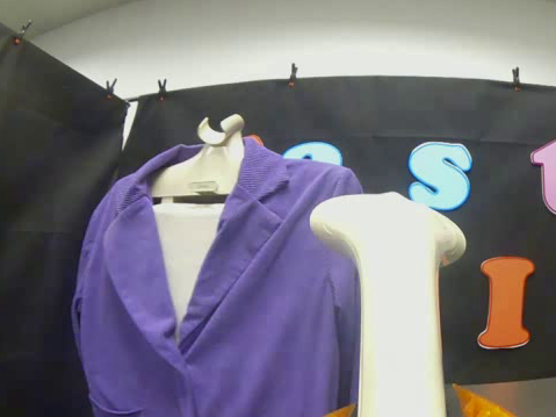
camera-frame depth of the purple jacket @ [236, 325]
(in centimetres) About 45.6 centimetres from the camera.
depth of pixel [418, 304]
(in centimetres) About 12.9 centimetres from the camera.
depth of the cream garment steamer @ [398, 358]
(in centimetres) About 11.2 centimetres from the camera.
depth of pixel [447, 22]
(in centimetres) About 180.5 centimetres from the camera.
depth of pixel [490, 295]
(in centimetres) About 96.0 centimetres from the camera.
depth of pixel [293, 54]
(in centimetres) About 192.6 centimetres from the camera.
